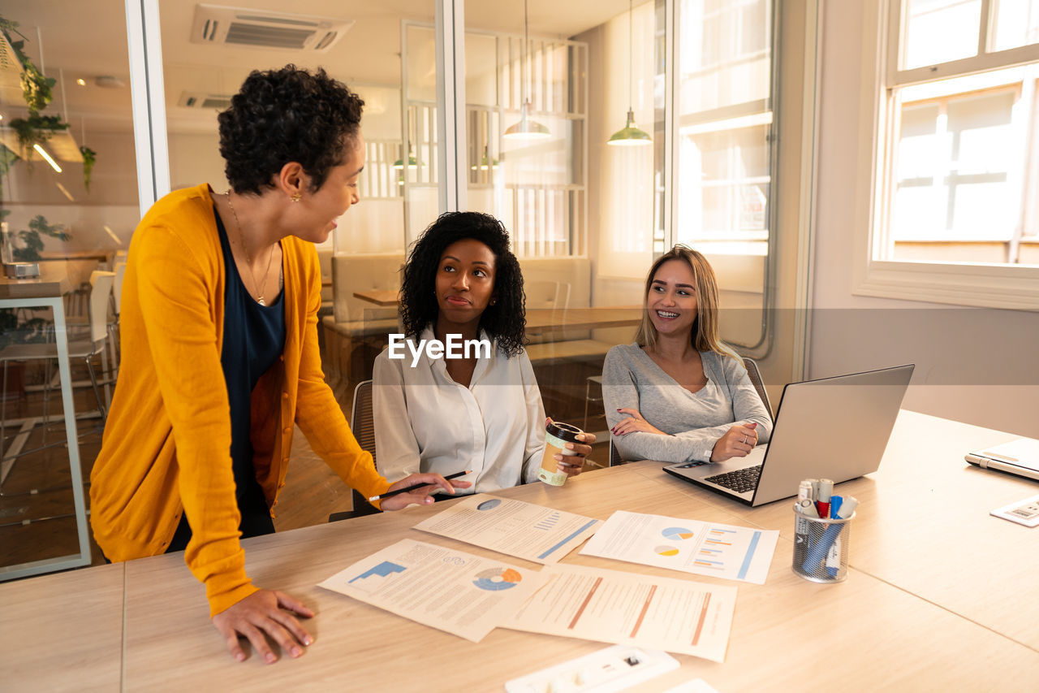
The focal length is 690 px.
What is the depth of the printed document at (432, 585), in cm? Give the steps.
Opposite edges: (320, 585), (544, 578)
True size ~ 34.0 cm
Apparent size = sqrt((544 - 320)**2 + (585 - 578)**2) = 224 px
Distance = focal length * true size / apparent size = 690 * 34.0 / 224 = 104.7 cm
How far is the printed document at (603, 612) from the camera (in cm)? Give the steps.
Opposite edges: (499, 624), (724, 659)
True size ~ 32.2 cm
Apparent size = sqrt((724 - 499)**2 + (659 - 624)**2) = 228 px
Distance = focal length * true size / apparent size = 690 * 32.2 / 228 = 97.4 cm
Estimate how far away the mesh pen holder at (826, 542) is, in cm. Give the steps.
Opposite edges: (819, 517), (820, 583)
True size ~ 10.1 cm
Apparent size = sqrt((820 - 819)**2 + (583 - 517)**2) = 66 px
Distance = focal length * true size / apparent size = 690 * 10.1 / 66 = 105.6 cm
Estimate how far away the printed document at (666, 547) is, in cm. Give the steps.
Opposite edges: (593, 535), (772, 557)
True size ~ 31.0 cm
Apparent size = sqrt((772 - 593)**2 + (557 - 535)**2) = 180 px
Distance = focal length * true size / apparent size = 690 * 31.0 / 180 = 118.8 cm
